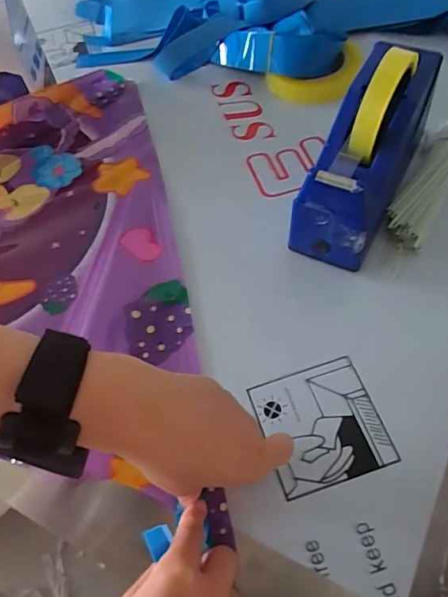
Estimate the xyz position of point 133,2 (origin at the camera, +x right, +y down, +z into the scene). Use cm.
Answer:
(-13.0, -42.5, 71.1)

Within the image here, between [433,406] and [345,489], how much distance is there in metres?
0.09

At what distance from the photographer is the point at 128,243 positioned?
1.580 feet

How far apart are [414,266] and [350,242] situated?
0.245 feet

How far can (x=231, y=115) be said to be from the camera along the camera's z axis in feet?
1.92

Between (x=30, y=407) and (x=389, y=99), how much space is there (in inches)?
14.03

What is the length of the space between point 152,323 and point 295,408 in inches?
5.83

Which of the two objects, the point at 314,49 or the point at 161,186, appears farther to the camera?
the point at 314,49

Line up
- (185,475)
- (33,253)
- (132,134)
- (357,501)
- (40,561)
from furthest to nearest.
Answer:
(40,561), (132,134), (33,253), (357,501), (185,475)

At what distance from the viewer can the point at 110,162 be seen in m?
0.56

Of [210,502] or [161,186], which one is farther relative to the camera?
[161,186]

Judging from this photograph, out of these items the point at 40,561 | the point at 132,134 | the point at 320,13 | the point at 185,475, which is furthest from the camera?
the point at 40,561

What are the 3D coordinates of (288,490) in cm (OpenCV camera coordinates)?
(4.7, 14.2, 35.1)

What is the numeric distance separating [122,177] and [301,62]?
0.873 feet

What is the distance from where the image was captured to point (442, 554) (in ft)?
2.40

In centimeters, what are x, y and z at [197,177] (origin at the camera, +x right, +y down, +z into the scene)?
(-2.9, -13.2, 53.2)

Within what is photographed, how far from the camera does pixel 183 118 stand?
0.59m

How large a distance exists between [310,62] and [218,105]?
12.4 centimetres

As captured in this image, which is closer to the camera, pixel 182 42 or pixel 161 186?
pixel 161 186

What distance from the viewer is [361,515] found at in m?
0.34

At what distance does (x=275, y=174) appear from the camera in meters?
0.53

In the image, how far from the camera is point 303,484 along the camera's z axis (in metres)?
0.35

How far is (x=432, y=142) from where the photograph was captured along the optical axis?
20.48 inches
